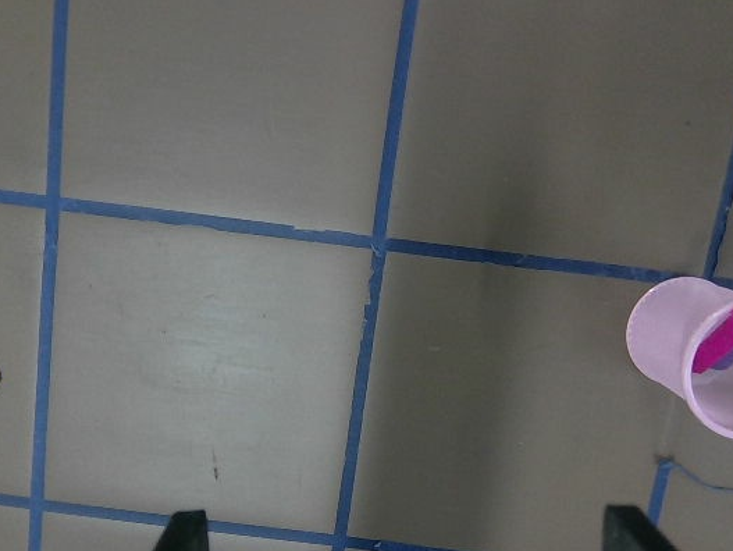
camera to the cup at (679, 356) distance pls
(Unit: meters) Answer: 0.390 m
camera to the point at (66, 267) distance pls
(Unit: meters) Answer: 0.475 m
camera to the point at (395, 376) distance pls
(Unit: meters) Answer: 0.488 m
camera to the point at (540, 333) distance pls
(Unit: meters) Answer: 0.483 m
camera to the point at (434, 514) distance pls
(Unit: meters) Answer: 0.505 m
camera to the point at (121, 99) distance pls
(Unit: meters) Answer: 0.457 m
